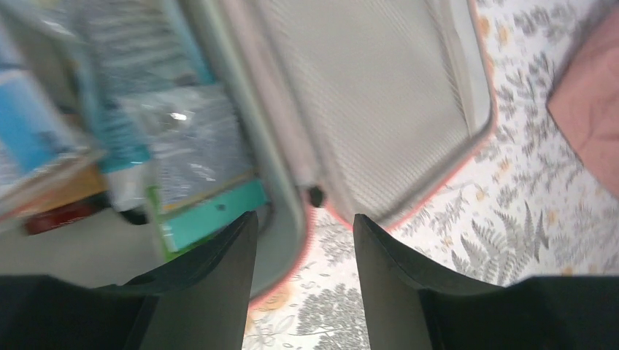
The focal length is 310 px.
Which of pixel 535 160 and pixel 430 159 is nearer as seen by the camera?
pixel 430 159

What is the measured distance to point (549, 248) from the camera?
1.172 ft

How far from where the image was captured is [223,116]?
20.2 centimetres

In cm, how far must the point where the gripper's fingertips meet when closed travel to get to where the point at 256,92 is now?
6.9

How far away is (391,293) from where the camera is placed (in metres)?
0.078

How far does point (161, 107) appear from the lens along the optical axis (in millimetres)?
181

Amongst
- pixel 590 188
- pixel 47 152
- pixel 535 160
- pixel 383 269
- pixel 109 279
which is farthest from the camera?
pixel 590 188

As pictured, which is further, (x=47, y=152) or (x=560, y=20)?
(x=560, y=20)

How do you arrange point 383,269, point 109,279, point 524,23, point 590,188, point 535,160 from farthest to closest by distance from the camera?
1. point 590,188
2. point 535,160
3. point 524,23
4. point 109,279
5. point 383,269

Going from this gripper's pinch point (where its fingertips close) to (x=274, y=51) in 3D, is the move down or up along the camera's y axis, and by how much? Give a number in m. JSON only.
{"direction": "up", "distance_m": 0.083}

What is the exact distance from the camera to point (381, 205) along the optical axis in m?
0.195

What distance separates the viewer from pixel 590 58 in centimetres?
31.3

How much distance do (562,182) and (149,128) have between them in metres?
0.415

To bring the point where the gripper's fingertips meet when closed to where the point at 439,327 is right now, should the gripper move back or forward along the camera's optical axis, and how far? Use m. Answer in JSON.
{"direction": "back", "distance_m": 0.096}

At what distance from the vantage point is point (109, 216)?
0.215 metres

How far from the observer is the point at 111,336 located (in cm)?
4.4

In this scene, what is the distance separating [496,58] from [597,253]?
0.284 metres

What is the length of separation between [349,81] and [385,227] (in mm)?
92

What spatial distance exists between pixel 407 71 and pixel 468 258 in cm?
21.1

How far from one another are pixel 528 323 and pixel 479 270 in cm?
34.1

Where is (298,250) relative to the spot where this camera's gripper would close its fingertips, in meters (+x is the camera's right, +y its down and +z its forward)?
(-0.005, 0.021, 0.024)

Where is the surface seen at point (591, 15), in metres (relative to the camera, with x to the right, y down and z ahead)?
(0.298, -0.173, 0.331)

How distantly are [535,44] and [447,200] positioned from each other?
18.3 centimetres

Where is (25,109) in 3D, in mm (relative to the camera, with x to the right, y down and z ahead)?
(-138, -34, 150)

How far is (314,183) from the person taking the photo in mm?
171

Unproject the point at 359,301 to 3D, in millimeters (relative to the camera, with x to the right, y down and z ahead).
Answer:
(45, 114, 289)
